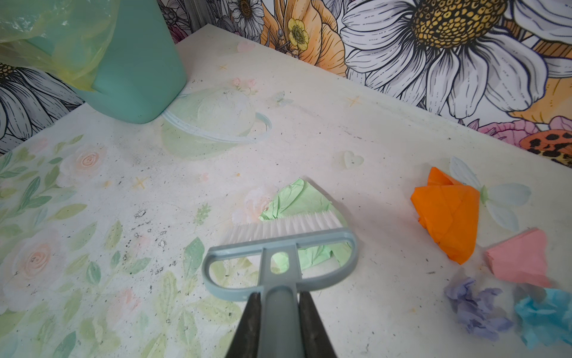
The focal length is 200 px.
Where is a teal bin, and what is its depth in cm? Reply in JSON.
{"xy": [141, 76], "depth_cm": 37.0}
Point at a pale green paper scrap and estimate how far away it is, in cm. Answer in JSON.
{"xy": [298, 199], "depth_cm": 29.2}
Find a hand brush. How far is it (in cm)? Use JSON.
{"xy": [284, 235], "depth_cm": 12.7}
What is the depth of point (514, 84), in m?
0.289
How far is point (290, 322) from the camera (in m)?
0.072
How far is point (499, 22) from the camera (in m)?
0.261
